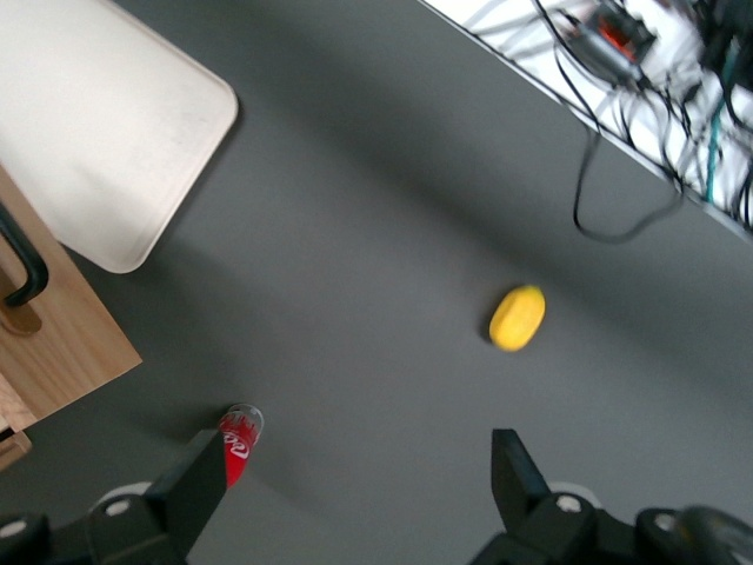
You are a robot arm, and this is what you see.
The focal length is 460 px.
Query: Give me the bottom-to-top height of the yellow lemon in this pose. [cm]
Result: 4.9 cm
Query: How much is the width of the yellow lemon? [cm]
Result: 5.4 cm
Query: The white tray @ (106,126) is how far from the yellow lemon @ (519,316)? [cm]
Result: 54.9 cm
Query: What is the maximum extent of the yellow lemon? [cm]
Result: 8.8 cm
